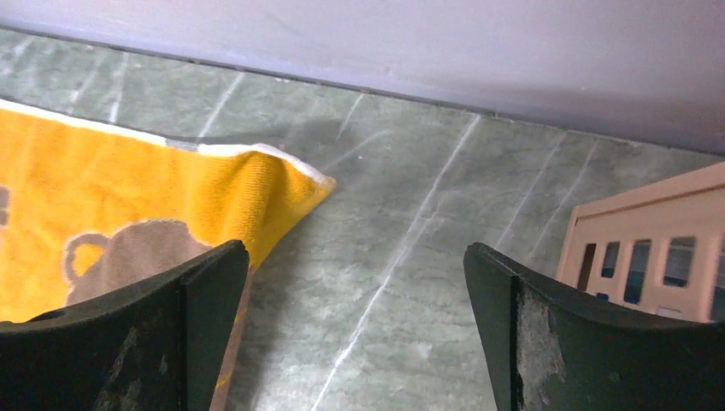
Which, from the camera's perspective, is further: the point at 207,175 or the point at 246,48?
the point at 246,48

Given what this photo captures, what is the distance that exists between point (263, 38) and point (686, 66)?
0.194 metres

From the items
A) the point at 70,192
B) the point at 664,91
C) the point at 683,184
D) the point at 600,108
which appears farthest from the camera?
the point at 70,192

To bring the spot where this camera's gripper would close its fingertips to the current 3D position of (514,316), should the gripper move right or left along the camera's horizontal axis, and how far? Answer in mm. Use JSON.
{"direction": "right", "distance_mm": 44}

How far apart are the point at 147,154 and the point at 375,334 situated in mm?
184

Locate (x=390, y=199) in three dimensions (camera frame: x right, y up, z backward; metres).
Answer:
(0.012, 0.002, -0.209)

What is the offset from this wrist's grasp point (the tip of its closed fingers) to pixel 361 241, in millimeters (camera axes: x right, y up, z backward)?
(1, -2, -60)

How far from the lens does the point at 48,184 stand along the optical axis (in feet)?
0.815

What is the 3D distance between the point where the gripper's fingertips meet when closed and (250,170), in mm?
69

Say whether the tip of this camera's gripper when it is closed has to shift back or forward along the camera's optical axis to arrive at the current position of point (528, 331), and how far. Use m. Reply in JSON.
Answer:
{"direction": "back", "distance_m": 0.060}

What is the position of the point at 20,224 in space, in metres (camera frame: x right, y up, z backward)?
(-0.236, -0.014, -0.249)

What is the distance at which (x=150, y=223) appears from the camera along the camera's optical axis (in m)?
0.233

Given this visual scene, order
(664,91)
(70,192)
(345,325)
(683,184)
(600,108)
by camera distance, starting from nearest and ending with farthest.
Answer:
(683,184) < (664,91) < (600,108) < (345,325) < (70,192)

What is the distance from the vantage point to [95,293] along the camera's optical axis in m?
0.232

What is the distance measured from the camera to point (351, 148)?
8.55 inches

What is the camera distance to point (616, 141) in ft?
0.631

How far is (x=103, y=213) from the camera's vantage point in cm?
23.9

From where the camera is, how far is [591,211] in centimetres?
17.1

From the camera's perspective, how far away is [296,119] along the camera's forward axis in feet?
0.740

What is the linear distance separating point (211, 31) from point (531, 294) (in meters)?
0.215

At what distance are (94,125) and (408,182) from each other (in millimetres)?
217

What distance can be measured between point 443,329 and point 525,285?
11.2cm

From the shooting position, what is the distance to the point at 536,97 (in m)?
0.184

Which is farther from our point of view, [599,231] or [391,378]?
[391,378]

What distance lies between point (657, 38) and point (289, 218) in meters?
0.177

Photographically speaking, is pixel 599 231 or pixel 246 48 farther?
pixel 246 48

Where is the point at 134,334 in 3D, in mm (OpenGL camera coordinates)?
(-50, -28, -79)
